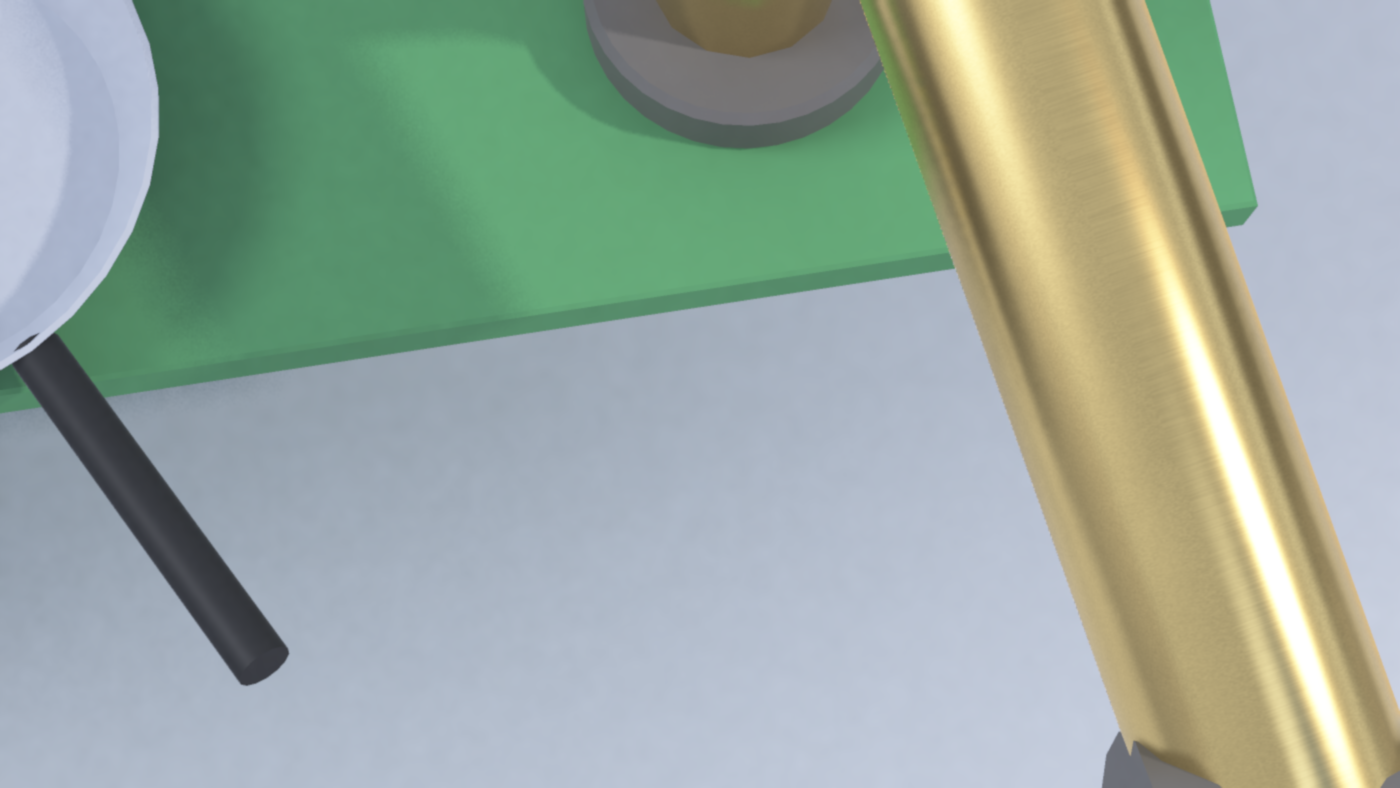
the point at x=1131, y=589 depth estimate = 62cm
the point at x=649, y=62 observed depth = 89cm
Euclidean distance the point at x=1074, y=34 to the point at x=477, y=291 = 36cm
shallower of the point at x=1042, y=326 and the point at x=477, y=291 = the point at x=1042, y=326
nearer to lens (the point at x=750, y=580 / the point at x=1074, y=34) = the point at x=1074, y=34
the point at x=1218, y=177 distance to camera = 91cm
